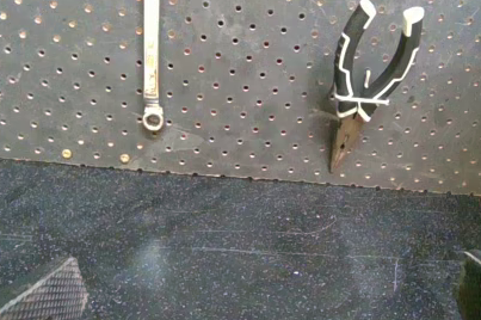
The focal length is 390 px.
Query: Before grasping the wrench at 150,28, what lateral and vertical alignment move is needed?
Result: Left by 10.3 cm and up by 1.4 cm.
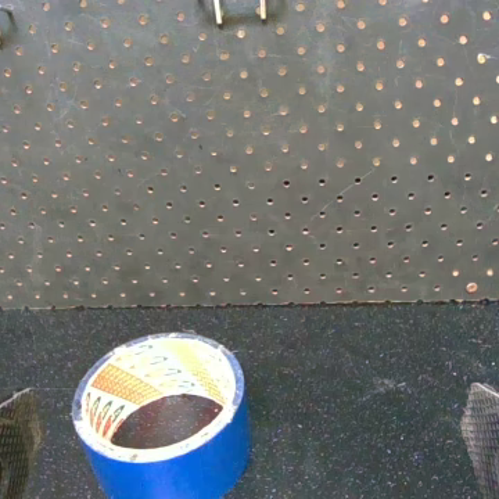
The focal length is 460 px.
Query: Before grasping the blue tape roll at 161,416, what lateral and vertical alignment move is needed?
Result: Left by 6.1 cm and down by 15.3 cm.
